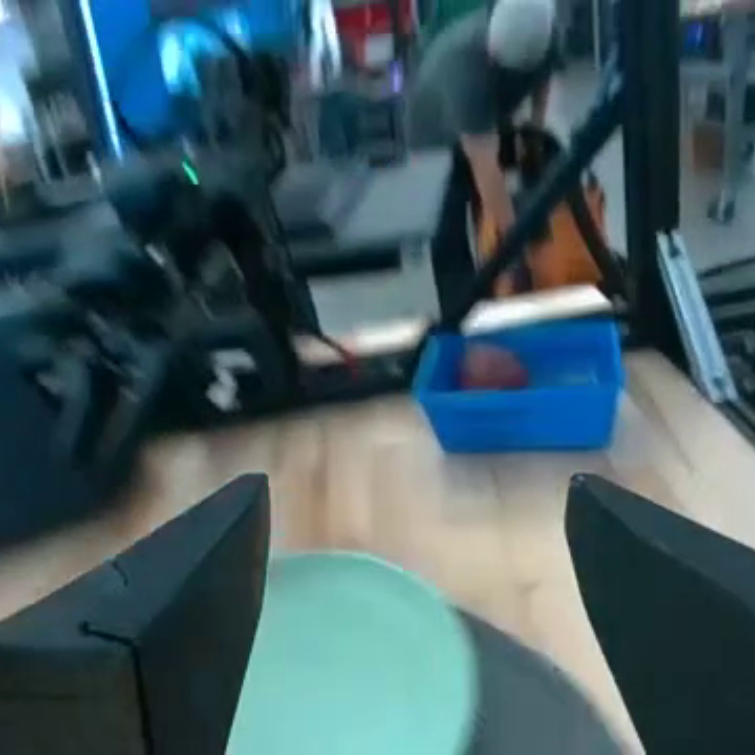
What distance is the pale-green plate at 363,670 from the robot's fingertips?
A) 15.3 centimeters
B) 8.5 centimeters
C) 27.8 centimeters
C) 27.8 centimeters
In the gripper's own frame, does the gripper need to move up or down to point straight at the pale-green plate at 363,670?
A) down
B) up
A) down
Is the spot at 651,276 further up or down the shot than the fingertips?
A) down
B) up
B) up
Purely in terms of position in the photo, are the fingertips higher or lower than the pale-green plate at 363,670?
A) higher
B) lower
A) higher
